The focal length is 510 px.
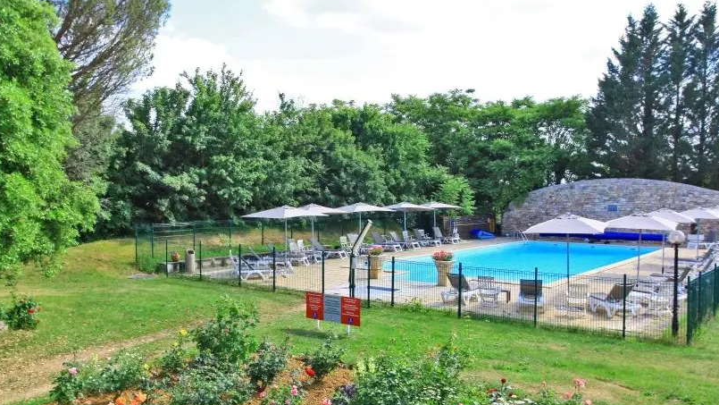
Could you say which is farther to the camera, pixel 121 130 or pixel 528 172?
pixel 528 172

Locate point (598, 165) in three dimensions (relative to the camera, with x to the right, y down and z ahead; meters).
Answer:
(17.14, -2.60, 37.54)

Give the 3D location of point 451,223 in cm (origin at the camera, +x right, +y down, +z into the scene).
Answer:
(525, 119, 2956)

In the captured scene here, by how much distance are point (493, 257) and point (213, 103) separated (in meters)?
14.1

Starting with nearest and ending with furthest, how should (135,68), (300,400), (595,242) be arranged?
(300,400) → (135,68) → (595,242)

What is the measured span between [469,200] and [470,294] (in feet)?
63.3

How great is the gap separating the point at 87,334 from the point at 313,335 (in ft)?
13.6

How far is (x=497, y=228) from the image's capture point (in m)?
32.9

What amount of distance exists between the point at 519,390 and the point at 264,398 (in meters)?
2.95

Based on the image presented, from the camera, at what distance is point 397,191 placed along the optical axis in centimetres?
3020

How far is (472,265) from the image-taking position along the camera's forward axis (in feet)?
68.8

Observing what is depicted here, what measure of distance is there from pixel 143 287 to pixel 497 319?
9.45 metres

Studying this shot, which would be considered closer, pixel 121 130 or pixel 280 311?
pixel 280 311

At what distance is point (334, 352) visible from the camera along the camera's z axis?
6197 mm

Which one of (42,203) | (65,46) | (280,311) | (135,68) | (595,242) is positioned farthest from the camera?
(595,242)

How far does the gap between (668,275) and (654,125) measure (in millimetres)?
26401

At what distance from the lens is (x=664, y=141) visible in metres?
35.6

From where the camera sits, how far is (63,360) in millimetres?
7833

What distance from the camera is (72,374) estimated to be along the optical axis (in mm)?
5289

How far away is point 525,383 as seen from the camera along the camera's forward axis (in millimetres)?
6599

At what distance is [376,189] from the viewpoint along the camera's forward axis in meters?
27.7

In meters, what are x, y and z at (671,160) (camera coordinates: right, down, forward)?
(21.26, -2.84, 35.96)
